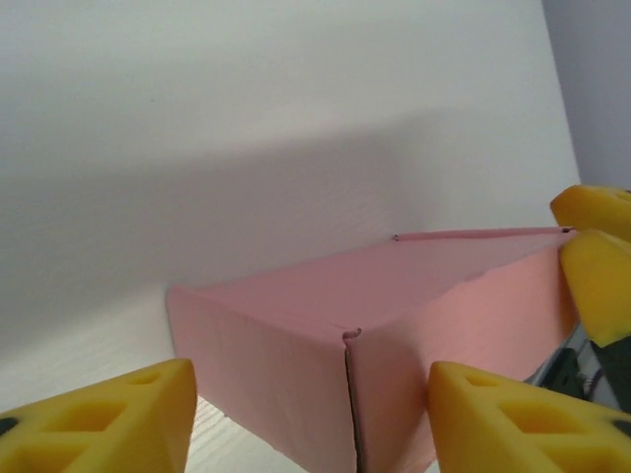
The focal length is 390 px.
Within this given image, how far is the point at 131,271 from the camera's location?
151 mm

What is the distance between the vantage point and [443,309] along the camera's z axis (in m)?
0.106

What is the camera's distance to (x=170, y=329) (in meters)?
0.159

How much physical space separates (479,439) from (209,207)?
141 mm

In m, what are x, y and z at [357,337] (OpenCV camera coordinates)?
(0.010, 0.022, 0.084)

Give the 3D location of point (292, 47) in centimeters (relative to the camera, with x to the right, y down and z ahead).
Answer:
(-1.1, -10.5, 21.4)

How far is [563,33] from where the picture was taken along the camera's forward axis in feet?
1.626

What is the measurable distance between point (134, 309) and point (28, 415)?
3.50 inches

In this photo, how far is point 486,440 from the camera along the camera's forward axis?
2.50 inches

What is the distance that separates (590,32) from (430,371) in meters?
0.578

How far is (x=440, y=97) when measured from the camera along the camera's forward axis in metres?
0.314

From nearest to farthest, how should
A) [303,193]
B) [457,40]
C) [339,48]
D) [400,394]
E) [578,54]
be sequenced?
1. [400,394]
2. [303,193]
3. [339,48]
4. [457,40]
5. [578,54]

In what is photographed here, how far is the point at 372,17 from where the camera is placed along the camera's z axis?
10.33 inches

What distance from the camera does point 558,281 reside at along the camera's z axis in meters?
0.157

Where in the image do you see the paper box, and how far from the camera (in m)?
[287,326], 0.095 m

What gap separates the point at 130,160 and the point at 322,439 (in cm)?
12.6

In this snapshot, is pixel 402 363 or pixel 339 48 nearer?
pixel 402 363

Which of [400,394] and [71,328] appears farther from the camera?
[71,328]
